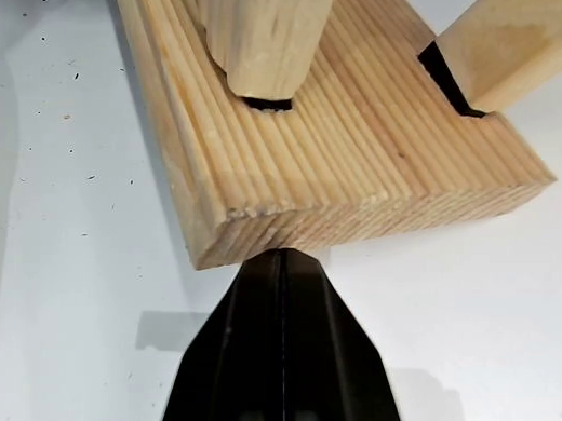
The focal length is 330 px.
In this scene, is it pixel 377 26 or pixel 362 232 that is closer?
pixel 362 232

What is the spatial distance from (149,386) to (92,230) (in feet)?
0.284

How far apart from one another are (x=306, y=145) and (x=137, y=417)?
0.122 metres

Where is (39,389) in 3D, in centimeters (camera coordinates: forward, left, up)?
(13.5, 10.2, -7.6)

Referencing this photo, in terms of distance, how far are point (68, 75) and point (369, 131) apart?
0.736 ft

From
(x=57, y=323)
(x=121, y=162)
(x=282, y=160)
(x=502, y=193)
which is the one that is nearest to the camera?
(x=282, y=160)

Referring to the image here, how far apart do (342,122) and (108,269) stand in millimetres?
129

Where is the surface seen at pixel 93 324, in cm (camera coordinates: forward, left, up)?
(14.7, 8.4, -5.2)

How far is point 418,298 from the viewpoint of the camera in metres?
0.128

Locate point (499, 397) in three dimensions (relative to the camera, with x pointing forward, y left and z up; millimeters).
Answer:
(108, -77, -66)

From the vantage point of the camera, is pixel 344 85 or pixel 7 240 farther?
pixel 7 240

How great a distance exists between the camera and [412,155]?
106 mm

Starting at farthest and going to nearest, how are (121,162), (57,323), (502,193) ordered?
(121,162), (57,323), (502,193)

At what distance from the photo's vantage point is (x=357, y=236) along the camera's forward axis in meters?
0.112

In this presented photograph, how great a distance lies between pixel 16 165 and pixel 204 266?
7.07 inches

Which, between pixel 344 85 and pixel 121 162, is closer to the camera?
pixel 344 85

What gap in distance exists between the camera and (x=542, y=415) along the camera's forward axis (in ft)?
0.342

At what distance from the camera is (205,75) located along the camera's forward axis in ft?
0.333

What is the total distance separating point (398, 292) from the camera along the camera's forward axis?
0.428 ft

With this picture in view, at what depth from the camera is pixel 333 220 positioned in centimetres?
9.4

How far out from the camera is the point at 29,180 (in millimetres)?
196

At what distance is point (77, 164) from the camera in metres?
0.196

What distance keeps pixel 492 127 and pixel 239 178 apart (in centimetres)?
10.3
